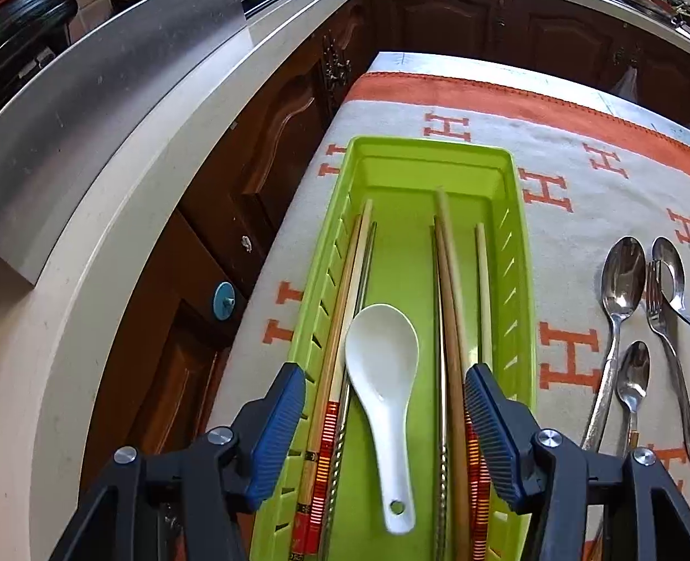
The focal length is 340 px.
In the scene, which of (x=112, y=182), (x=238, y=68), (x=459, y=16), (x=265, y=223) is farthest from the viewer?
(x=459, y=16)

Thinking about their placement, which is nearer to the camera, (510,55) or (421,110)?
(421,110)

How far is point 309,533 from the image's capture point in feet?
0.473

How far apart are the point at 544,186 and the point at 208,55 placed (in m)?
0.340

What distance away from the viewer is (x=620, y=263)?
0.602 feet

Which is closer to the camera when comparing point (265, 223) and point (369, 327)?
point (369, 327)

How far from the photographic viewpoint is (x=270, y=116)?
0.348 m

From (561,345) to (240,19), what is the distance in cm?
44.3

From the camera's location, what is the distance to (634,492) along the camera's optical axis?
42 millimetres

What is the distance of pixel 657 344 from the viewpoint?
0.542 ft

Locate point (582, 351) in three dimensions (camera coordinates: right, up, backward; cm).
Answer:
(15.2, -4.6, -17.7)

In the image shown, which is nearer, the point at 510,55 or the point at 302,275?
the point at 302,275

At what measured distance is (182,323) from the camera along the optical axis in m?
0.257

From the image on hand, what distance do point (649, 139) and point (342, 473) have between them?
499mm

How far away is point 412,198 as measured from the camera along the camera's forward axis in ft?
0.829

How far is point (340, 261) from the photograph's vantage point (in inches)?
8.54

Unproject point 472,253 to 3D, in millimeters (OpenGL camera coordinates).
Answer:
(88, 19, -223)

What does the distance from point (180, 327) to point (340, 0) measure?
0.523m

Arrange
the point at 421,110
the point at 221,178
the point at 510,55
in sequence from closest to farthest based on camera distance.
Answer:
the point at 221,178 → the point at 421,110 → the point at 510,55

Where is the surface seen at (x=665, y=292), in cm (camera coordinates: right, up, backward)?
(25.4, -0.8, -18.1)

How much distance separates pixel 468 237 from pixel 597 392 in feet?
0.462

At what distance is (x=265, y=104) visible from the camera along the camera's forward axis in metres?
0.325

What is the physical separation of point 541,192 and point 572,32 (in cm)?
79.2
